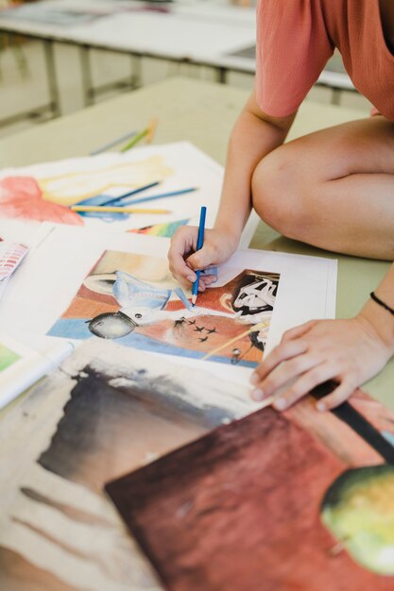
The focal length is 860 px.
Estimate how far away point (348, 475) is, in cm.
95.6
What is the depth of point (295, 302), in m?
1.194
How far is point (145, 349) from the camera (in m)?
1.117
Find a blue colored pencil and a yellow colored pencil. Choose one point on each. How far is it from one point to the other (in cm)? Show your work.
Blue colored pencil: at (198, 248), depth ≈ 123.7 cm
Yellow colored pencil: at (114, 210), depth ≈ 145.2 cm
Difference in the image plane ≈ 16.1 cm
Depth difference = 145.2 − 123.7 = 21.5 cm
Distance = √(difference in the image plane² + depth difference²) = √(16.1² + 21.5²) = 26.9 cm
